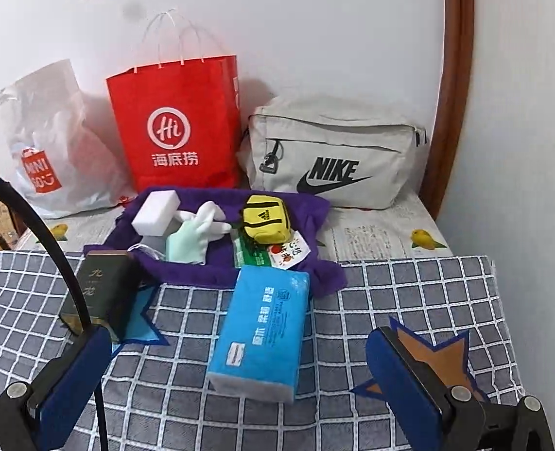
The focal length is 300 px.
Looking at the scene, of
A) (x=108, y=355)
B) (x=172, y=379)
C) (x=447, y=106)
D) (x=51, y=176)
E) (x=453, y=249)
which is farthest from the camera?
(x=453, y=249)

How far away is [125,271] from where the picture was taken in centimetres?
36.4

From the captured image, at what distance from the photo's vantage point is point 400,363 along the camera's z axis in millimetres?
82

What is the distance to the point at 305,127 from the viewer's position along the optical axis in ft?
1.746

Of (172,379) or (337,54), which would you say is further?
(337,54)

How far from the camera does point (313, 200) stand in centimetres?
53.5

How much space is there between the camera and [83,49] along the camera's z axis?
497mm

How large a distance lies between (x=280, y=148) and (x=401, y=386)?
0.503 metres

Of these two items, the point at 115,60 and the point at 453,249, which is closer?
the point at 115,60

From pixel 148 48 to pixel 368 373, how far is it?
2.341 ft

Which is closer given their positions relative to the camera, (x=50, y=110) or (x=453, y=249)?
(x=50, y=110)

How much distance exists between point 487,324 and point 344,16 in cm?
63.0

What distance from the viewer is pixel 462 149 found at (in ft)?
2.013

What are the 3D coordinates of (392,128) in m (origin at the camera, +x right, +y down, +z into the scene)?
(0.230, -0.192, 0.540)

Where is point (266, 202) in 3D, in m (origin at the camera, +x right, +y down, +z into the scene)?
(-0.019, -0.038, 0.510)

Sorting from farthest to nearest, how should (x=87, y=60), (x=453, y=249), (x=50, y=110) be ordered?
1. (x=453, y=249)
2. (x=87, y=60)
3. (x=50, y=110)

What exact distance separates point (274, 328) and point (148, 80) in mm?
456

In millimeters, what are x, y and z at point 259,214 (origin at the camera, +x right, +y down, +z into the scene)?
(-29, -19, 494)

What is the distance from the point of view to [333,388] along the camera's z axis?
0.300 m

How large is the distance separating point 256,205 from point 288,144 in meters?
0.133

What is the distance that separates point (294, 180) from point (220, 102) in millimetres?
193

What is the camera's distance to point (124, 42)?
508 mm

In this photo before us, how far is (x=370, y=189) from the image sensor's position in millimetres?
563
